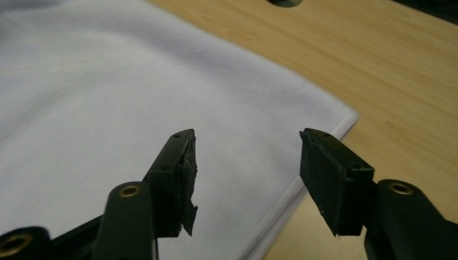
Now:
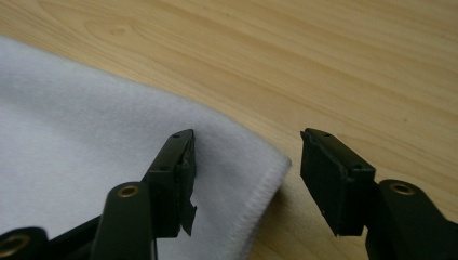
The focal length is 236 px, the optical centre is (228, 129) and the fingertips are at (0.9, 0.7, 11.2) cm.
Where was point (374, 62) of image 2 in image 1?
[419, 83]
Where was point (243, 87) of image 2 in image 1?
[324, 83]
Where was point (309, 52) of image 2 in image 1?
[372, 70]
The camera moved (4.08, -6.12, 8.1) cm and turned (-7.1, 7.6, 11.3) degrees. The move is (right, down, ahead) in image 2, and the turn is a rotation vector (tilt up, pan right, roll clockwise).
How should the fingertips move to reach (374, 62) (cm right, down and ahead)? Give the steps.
In image 1: (419, 83)
Lens distortion: small
Corrected for the turn = (419, 83) rotated by (7.1, -7.6, -11.3) degrees = (364, 25)
Shift in y = 25 - 62 = -37 px
Pixels from centre = 25 - 129 = -104 px
Depth = (focal length * move down - pixels from centre * move ahead) / shift = (236 * (-6.12) - (-104) * 8.1) / (-37) = (-1444.32 - (-842.4)) / (-37) = -601.92 / (-37) = 16.3 cm
Right of the camera = (x - centre x) * depth / focal length = (374 - 228) * 16.3 / 236 = 10.1 cm
Down from the camera = (y - centre y) * depth / focal length = (62 - 129) * 16.3 / 236 = -4.6 cm
Offset = (right, down, depth) - fingertips = (10.1, -4.6, 16.3) - (0.9, 0.7, 11.2) = (9.2, -5.3, 5.1) cm
Is that point where the fingertips would close? no
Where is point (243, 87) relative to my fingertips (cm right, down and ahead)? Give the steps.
In image 1: (324, 83)
Lens distortion: small
Corrected for the turn = (324, 83) rotated by (7.1, -7.6, -11.3) degrees = (279, 39)
Shift in y = 39 - 87 = -48 px
Pixels from centre = 39 - 129 = -90 px
Depth = (focal length * move down - pixels from centre * move ahead) / shift = (236 * (-6.12) - (-90) * 8.1) / (-48) = (-1444.32 - (-729)) / (-48) = -715.32 / (-48) = 14.9 cm
Right of the camera = (x - centre x) * depth / focal length = (243 - 228) * 14.9 / 236 = 0.9 cm
Down from the camera = (y - centre y) * depth / focal length = (87 - 129) * 14.9 / 236 = -2.7 cm
Offset = (right, down, depth) - fingertips = (0.9, -2.7, 14.9) - (0.9, 0.7, 11.2) = (0.0, -3.4, 3.7) cm
Is that point where the fingertips would close? no
